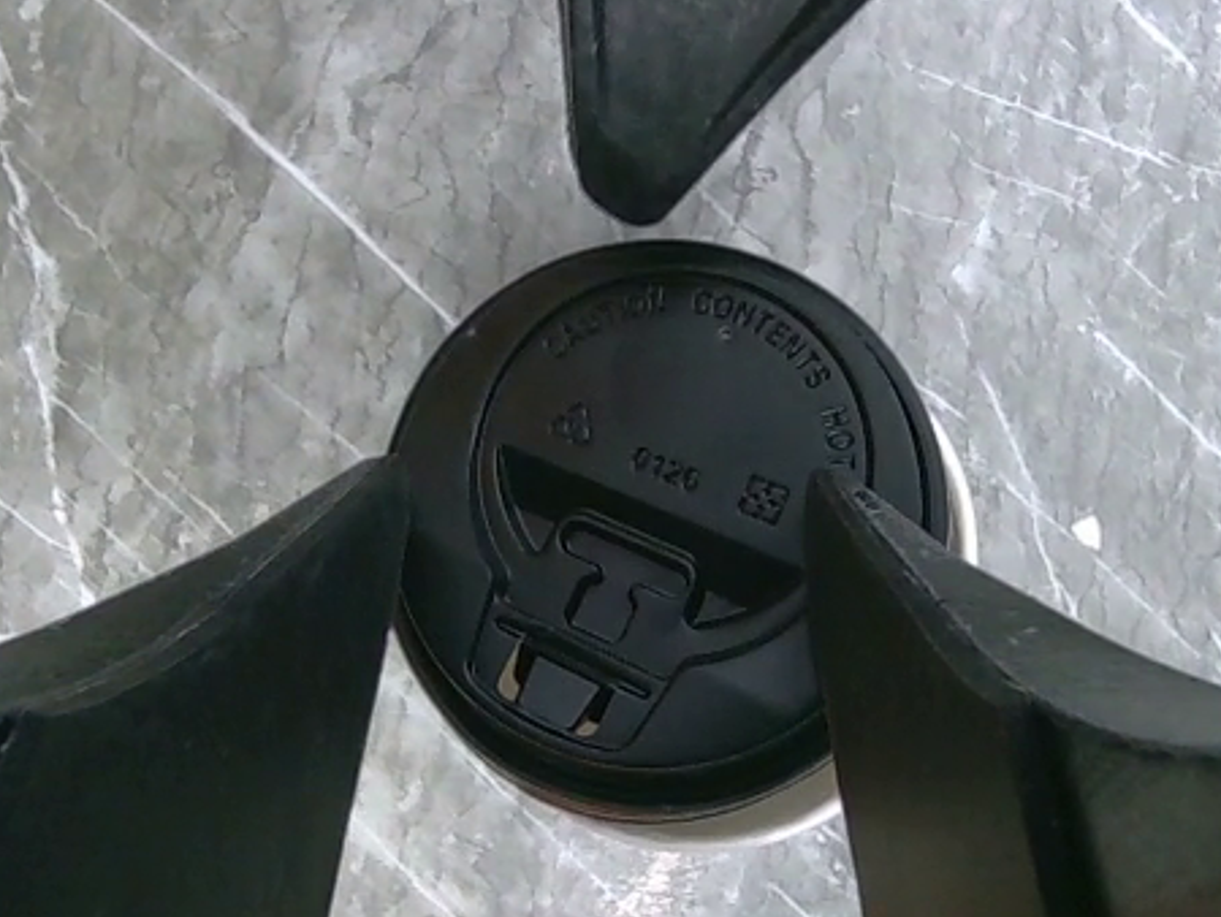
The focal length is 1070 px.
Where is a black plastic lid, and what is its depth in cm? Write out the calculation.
Position in the image: (614, 438)
Edges: (513, 774), (783, 269)
Apparent size = √((783 - 513)² + (774 - 269)²) = 573 px
Physical size ≈ 8.5 cm
Depth = focal length × physical size / apparent size = 1070 × 8.5 / 573 = 15.9 cm
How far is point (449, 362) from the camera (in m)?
0.16
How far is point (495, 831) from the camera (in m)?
0.26
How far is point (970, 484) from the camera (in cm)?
29.6
